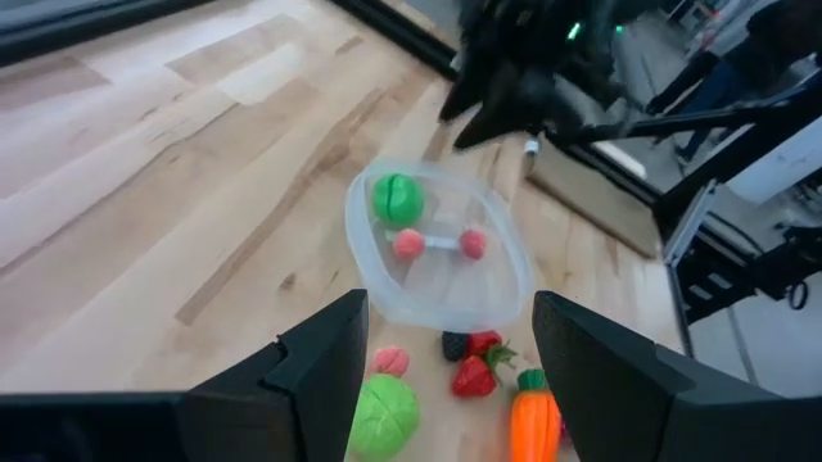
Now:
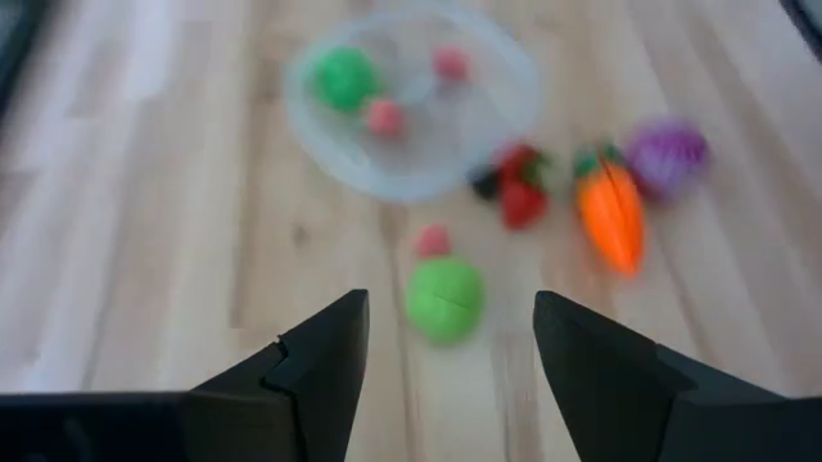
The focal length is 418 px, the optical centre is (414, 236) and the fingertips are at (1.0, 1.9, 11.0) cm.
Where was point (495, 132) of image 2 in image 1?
[475, 312]
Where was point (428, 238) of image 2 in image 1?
[393, 357]
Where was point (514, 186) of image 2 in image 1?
[478, 360]
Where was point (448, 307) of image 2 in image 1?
[386, 422]
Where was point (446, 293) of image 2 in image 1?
[392, 407]
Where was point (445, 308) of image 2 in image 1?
[382, 422]
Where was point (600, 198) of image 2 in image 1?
[533, 412]
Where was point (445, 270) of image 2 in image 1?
[400, 389]
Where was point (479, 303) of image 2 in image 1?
[410, 434]
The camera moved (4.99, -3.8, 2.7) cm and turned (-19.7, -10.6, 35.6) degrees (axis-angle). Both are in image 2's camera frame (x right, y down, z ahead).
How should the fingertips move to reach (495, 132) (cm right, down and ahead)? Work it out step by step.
Match in image 1: (475, 312)
Lens distortion: small
With the camera's turn undone = (475, 312) rotated by (19.7, 10.6, -35.6) degrees = (545, 98)
Shift in x = 545 − 495 = 50 px
Pixels from centre = 545 − 414 = 131 px
Depth = (focal length × move right − pixels from centre × move ahead) / shift = (418 × 4.99 − 131 × 2.7) / 50 = (2085.82 − 353.7) / 50 = 1732.12 / 50 = 34.6 cm
Right of the camera = (x − centre x) × depth / focal length = (495 − 414) × 34.6 / 418 = 6.7 cm
Down from the camera = (y − centre y) × depth / focal length = (132 − 236) × 34.6 / 418 = -8.6 cm
From the fingertips = (right, down, depth) − fingertips = (6.7, -8.6, 34.6) − (1.0, 1.9, 11.0) = (5.7, -10.5, 23.6) cm
Would the fingertips close on that exact spot? no
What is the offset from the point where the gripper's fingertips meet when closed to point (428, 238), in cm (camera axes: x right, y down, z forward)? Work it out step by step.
Match in image 1: (393, 357)
Lens distortion: small
With the camera's turn undone = (393, 357) rotated by (19.7, 10.6, -35.6) degrees = (496, 186)
Shift in x = 496 − 428 = 68 px
Pixels from centre = 496 − 414 = 82 px
Depth = (focal length × move right − pixels from centre × move ahead) / shift = (418 × 4.99 − 82 × 2.7) / 68 = (2085.82 − 221.4) / 68 = 1864.42 / 68 = 27.4 cm
Right of the camera = (x − centre x) × depth / focal length = (428 − 414) × 27.4 / 418 = 0.9 cm
Down from the camera = (y − centre y) × depth / focal length = (238 − 236) × 27.4 / 418 = 0.1 cm
From the fingertips = (right, down, depth) − fingertips = (0.9, 0.1, 27.4) − (1.0, 1.9, 11.0) = (-0.1, -1.8, 16.4) cm
Would the fingertips close on that exact spot? no
